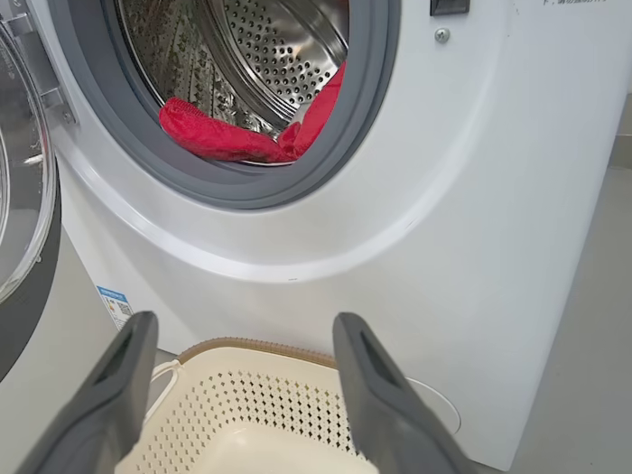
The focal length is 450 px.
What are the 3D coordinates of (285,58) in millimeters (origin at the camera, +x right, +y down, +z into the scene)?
(-46, -262, 659)

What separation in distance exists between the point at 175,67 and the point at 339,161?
0.353 m

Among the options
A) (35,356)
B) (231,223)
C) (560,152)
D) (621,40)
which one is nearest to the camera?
(621,40)

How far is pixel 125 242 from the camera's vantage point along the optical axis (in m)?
0.543

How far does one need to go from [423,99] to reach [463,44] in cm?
4.1

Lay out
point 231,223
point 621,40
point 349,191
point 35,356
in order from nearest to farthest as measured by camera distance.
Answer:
point 621,40 < point 349,191 < point 231,223 < point 35,356

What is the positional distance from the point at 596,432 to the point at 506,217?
35.5 cm

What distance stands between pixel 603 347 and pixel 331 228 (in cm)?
43.1

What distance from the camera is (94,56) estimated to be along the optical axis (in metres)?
0.434

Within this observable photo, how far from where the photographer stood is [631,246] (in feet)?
2.551

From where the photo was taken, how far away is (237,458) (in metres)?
0.529

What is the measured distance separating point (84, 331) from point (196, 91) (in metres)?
0.465

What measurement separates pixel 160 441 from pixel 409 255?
0.340 meters

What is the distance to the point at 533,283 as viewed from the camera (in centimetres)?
34.8

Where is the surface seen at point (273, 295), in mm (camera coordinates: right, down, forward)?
(-47, 64, 478)

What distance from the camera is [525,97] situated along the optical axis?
0.282 meters

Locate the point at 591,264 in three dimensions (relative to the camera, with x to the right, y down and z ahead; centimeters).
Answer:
(40.9, 4.2, 74.7)

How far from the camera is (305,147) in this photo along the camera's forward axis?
0.434 meters

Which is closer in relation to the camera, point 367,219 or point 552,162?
point 552,162

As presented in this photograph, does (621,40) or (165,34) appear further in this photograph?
(165,34)

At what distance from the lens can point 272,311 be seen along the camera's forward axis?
0.498 meters

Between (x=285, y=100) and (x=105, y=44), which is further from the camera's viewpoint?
(x=285, y=100)

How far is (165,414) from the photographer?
0.478 metres
